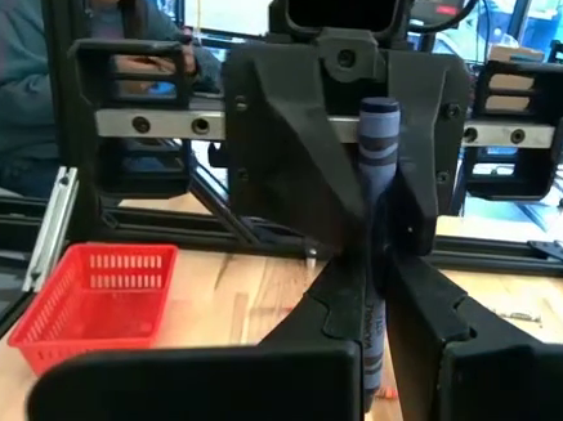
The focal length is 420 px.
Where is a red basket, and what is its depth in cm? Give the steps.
Position in the image: (97, 307)
Endpoints: (21, 318), (168, 282)
Span in the image = sqrt((168 - 21)**2 + (318 - 282)**2) = 151 px
Actual span ~ 15.1 cm
Depth = focal length * actual span / span in the image = 420 * 15.1 / 151 = 42.0 cm
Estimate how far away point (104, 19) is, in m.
1.09
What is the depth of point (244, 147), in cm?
13.8
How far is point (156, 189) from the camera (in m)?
0.16
